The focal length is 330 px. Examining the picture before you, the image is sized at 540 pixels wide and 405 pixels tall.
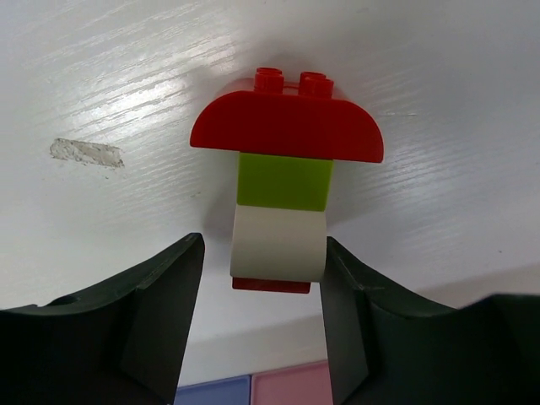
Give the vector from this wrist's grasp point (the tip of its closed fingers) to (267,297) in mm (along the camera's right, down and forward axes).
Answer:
(4, 33, 29)

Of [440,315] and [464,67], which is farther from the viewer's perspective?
[464,67]

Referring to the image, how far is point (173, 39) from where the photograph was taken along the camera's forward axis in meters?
0.119

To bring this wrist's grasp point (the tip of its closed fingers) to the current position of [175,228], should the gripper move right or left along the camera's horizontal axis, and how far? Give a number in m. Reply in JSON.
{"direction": "left", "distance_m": 0.039}

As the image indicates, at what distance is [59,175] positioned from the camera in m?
0.145

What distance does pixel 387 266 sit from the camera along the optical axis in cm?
16.8

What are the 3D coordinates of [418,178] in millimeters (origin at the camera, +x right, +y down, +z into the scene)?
(65, -12, 145)

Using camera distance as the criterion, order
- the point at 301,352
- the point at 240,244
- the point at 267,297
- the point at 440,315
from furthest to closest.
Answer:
the point at 301,352 → the point at 267,297 → the point at 240,244 → the point at 440,315

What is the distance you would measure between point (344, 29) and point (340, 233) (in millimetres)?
87

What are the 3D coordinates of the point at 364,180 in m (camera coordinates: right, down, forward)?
(0.042, -0.011, 0.146)

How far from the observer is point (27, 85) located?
0.127 m

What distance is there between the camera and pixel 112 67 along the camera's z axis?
124 mm

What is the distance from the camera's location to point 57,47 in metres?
0.120

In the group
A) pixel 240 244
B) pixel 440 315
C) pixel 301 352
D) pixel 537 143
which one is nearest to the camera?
pixel 440 315

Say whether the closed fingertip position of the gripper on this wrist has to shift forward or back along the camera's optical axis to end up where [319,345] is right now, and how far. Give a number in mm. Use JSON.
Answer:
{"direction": "forward", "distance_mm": 47}

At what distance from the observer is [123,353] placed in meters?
0.070

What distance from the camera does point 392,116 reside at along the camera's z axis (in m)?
0.132

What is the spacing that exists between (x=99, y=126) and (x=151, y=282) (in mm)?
79

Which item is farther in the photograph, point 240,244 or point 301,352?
point 301,352

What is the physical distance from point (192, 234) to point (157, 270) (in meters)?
0.043

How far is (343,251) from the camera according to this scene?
0.396ft

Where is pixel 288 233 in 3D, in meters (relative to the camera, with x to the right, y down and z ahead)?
(0.006, 0.009, 0.111)

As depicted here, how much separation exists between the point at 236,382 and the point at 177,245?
0.130 m

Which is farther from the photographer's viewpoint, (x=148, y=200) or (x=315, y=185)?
(x=148, y=200)

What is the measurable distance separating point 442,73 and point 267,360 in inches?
7.02

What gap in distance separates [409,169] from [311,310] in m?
0.092

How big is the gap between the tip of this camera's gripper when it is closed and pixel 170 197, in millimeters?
44
